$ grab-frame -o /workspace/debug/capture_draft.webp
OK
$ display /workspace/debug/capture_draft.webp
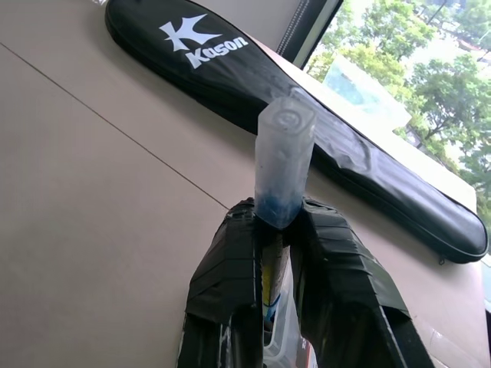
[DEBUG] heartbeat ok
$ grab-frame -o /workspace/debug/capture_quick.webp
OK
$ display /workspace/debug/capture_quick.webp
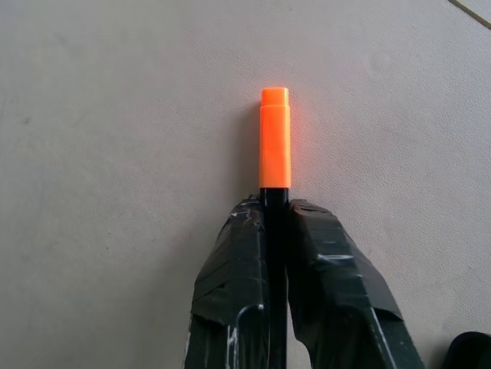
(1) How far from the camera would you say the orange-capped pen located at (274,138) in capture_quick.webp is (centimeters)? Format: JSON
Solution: {"result_cm": 9.8}
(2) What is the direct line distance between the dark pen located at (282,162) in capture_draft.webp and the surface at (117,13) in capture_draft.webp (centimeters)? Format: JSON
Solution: {"result_cm": 45.5}
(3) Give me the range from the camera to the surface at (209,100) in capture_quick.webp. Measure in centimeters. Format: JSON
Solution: {"result_cm": 9.8}
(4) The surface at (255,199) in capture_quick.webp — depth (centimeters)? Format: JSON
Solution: {"result_cm": 9.8}
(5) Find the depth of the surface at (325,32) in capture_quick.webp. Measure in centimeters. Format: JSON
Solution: {"result_cm": 9.9}
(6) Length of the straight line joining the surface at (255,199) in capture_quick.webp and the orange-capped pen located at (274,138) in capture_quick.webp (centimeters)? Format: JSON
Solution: {"result_cm": 2.1}
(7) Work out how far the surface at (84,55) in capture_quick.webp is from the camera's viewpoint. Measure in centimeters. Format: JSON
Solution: {"result_cm": 10.5}
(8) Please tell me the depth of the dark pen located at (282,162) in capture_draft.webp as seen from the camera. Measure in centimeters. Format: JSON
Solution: {"result_cm": 7.1}
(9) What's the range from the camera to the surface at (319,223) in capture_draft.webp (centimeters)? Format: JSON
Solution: {"result_cm": 7.4}
